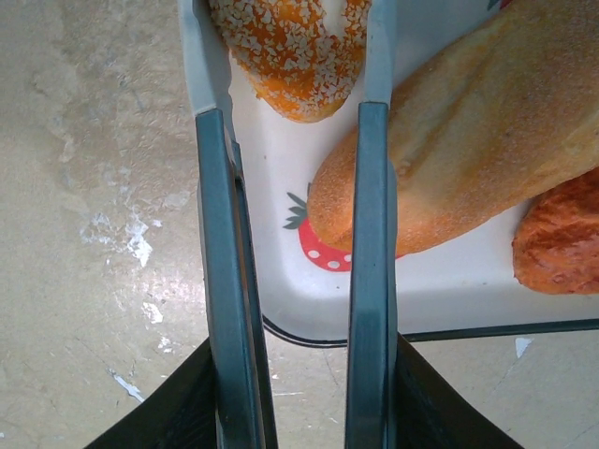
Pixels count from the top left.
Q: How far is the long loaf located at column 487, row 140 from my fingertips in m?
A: 0.09 metres
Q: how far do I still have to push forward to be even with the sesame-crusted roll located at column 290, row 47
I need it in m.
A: 0.06 metres
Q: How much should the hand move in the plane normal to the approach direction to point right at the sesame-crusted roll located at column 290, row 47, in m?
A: left: 0.01 metres and up: 0.07 metres
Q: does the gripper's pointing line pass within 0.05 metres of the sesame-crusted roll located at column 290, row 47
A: no
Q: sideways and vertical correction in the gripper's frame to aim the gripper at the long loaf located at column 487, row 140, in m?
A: right: 0.06 metres and up: 0.04 metres
